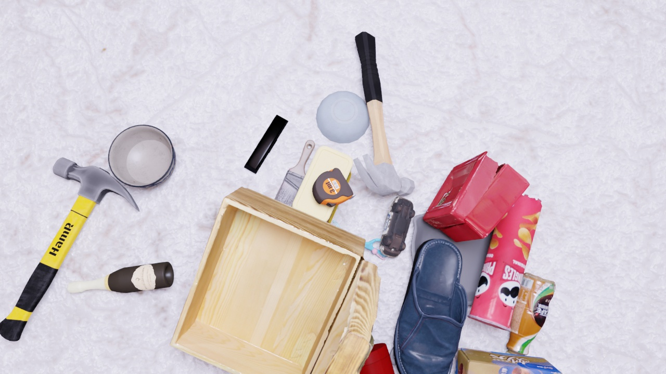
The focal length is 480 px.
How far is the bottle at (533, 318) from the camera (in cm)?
85.2
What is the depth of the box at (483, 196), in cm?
81.3
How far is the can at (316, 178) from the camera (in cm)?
85.7
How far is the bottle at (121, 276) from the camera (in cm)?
84.5
